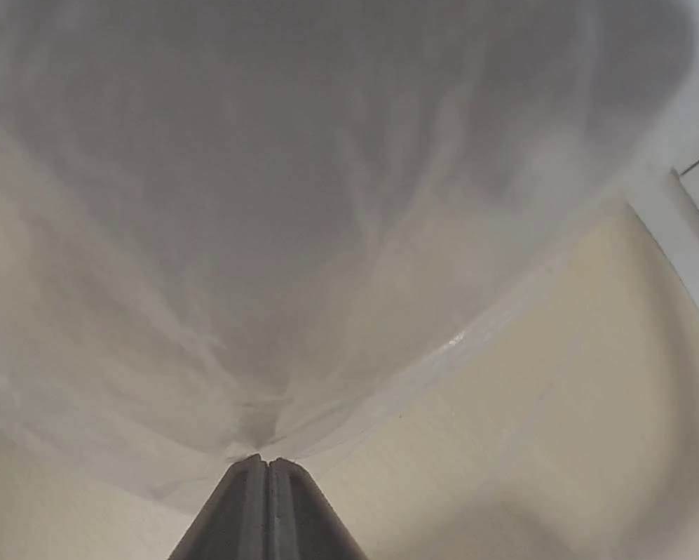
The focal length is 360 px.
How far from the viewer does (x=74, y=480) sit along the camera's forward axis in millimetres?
165

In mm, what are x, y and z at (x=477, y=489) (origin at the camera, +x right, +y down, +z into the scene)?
(101, 153, 249)

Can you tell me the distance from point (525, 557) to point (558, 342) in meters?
0.185

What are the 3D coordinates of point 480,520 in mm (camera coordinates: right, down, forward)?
(105, 176, 241)

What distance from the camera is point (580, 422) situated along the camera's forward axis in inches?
11.84

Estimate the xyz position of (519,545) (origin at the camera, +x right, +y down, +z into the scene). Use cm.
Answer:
(14.4, 20.5, 24.3)

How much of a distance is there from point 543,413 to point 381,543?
0.171 meters

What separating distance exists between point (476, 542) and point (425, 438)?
3.64 inches

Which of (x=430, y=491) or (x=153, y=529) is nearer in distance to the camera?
(x=153, y=529)

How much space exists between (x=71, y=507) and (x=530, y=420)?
0.343 meters

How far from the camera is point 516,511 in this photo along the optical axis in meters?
0.253

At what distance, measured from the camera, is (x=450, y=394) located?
26.8 cm

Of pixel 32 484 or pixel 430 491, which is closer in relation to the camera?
pixel 32 484

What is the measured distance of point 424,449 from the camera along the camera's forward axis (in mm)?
247

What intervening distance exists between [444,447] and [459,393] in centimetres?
4.2

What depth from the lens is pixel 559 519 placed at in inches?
10.31

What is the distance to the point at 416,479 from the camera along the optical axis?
23.8 centimetres

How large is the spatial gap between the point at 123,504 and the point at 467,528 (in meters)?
0.238

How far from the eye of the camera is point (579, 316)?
342 mm

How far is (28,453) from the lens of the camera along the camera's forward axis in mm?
158
